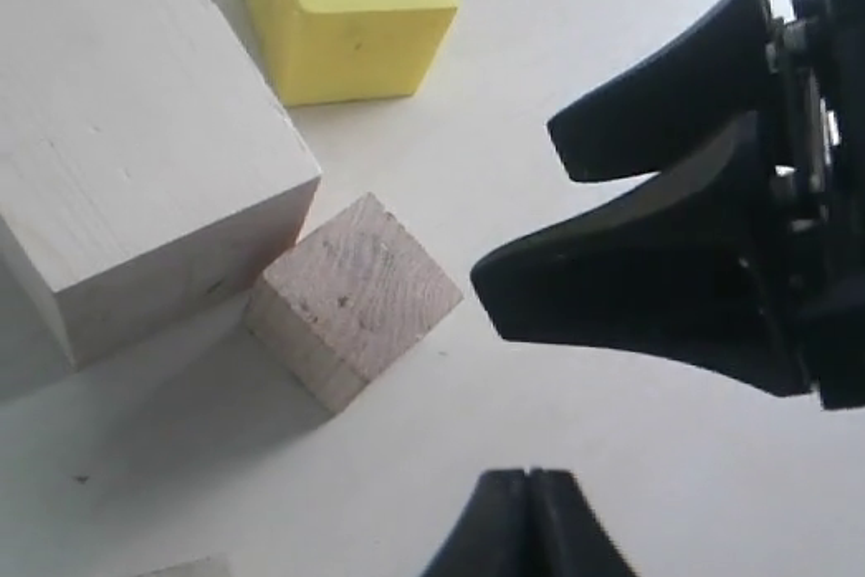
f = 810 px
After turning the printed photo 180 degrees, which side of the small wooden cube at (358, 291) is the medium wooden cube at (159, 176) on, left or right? Right.
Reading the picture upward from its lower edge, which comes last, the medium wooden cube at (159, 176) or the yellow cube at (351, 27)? The yellow cube.
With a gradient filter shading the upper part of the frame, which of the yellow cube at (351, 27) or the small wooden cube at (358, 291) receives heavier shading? The yellow cube.
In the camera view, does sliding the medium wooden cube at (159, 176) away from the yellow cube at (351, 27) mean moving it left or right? Left.
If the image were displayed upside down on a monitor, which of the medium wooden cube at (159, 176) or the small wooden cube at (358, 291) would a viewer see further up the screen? The small wooden cube.
